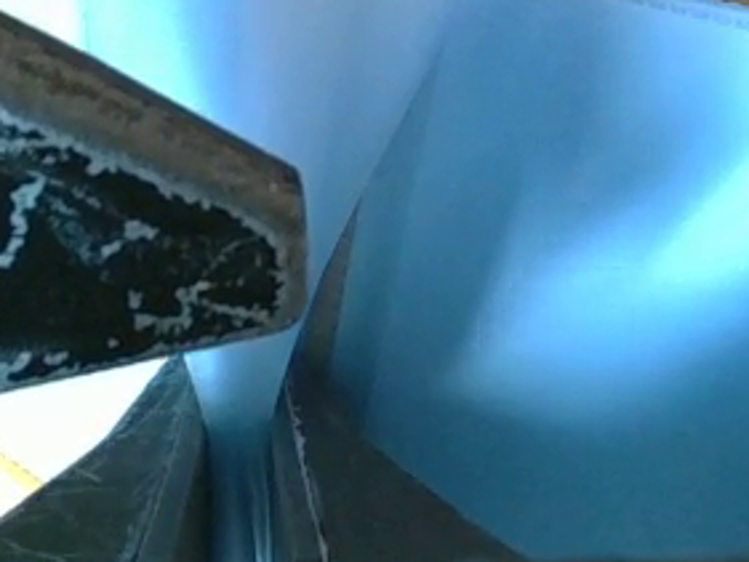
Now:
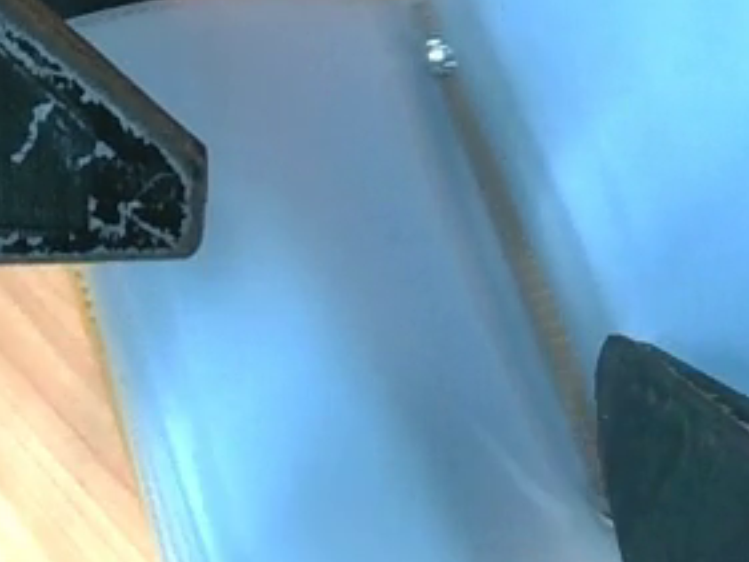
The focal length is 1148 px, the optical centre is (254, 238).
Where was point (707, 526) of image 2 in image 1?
on the gripper
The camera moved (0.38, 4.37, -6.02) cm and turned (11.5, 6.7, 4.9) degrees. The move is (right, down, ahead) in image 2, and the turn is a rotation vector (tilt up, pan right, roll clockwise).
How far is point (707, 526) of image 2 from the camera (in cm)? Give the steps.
Same point in image 1: it moves with the camera, so can't triangulate
Depth by eye ≈ 11.2 cm
